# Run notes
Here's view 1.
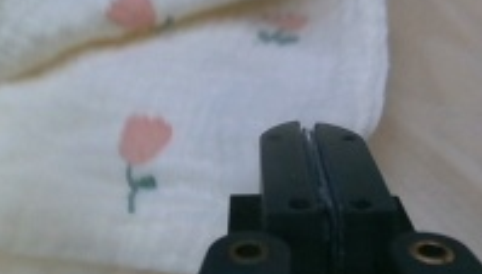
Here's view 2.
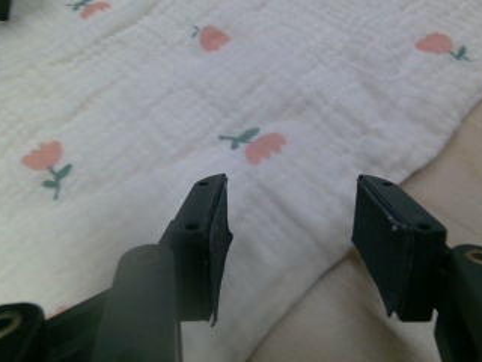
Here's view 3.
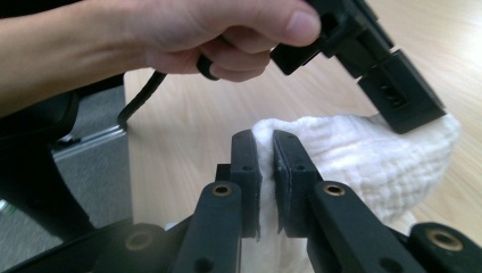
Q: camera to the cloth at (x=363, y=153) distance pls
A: Approximately 12.3 centimeters
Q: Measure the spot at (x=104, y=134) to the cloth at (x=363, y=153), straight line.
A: Approximately 138.6 centimeters
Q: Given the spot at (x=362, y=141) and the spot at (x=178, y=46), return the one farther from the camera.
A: The spot at (x=178, y=46)
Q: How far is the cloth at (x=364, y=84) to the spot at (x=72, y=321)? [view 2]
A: Approximately 13.8 centimeters
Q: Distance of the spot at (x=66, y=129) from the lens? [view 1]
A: Approximately 13.7 centimeters
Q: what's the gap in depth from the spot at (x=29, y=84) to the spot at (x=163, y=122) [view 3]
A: Approximately 11.1 centimeters
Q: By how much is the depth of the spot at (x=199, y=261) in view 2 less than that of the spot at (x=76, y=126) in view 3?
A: 127.7 centimeters
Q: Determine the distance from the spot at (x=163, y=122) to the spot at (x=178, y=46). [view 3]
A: Approximately 16.2 centimeters
